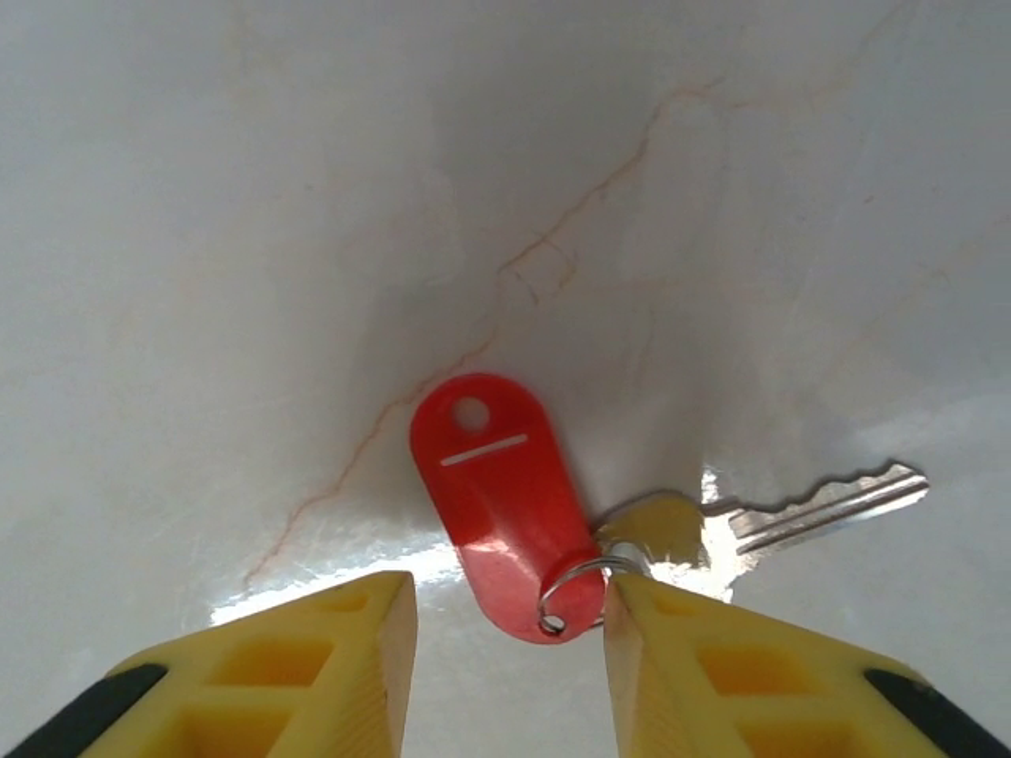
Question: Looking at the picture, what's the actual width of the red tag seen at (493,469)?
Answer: 2.2 cm

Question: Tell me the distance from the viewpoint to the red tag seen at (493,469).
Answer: 9.9 cm

